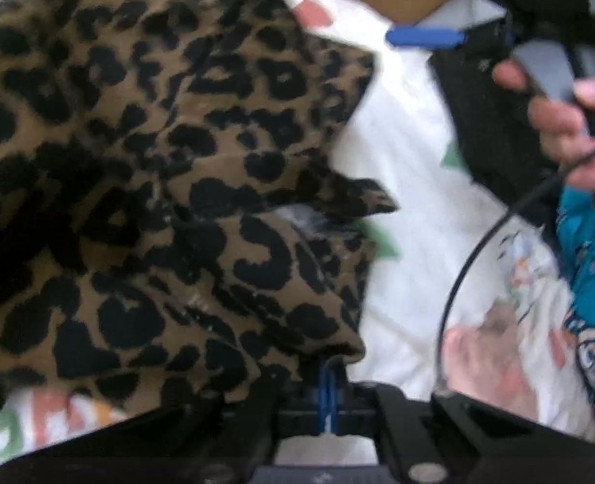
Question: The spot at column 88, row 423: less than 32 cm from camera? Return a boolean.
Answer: True

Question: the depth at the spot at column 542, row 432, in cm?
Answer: I'd say 5.9 cm.

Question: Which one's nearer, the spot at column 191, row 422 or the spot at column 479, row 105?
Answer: The spot at column 191, row 422 is closest.

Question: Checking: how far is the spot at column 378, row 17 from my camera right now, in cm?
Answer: 48.3 cm from the camera.

